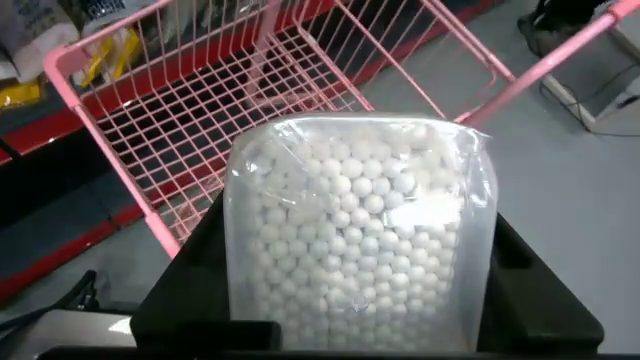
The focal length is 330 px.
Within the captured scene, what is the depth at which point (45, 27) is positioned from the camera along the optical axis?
54.4 centimetres

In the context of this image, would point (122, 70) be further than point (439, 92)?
No

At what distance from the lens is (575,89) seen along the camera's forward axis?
162.0 centimetres

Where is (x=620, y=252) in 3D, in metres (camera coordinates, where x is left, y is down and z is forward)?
(-1.269, 0.311, 1.377)

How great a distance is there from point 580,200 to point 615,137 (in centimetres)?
44.2

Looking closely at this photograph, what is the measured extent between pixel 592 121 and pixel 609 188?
0.32m

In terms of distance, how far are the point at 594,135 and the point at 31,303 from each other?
2.26 m

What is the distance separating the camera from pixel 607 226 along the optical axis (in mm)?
1401

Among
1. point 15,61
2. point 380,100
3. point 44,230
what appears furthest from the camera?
point 380,100

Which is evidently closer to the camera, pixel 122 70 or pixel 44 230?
pixel 122 70

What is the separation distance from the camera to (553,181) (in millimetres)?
1421

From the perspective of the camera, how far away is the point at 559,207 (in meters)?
1.38

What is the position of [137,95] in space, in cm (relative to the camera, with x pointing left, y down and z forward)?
(35.3, -16.2, 62.8)

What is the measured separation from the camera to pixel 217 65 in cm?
74.9

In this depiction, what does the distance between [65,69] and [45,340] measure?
0.60 metres

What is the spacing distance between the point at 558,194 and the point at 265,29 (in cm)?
140.9

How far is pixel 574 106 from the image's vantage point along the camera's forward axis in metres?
1.56

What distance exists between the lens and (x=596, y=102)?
5.302 ft

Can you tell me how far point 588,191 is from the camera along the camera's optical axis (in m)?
1.44

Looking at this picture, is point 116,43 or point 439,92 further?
point 439,92

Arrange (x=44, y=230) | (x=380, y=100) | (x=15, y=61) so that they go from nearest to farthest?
(x=15, y=61) < (x=44, y=230) < (x=380, y=100)

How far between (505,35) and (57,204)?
198.3 cm

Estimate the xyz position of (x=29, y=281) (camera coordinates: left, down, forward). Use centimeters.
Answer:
(77.4, 27.3, 86.3)
